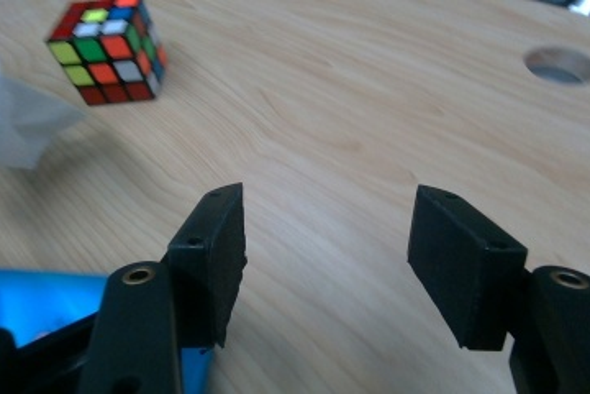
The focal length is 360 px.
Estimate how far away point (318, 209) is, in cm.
20.7
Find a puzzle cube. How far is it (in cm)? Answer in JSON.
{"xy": [104, 45], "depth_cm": 23.9}
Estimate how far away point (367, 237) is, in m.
0.194
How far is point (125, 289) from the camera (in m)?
0.063
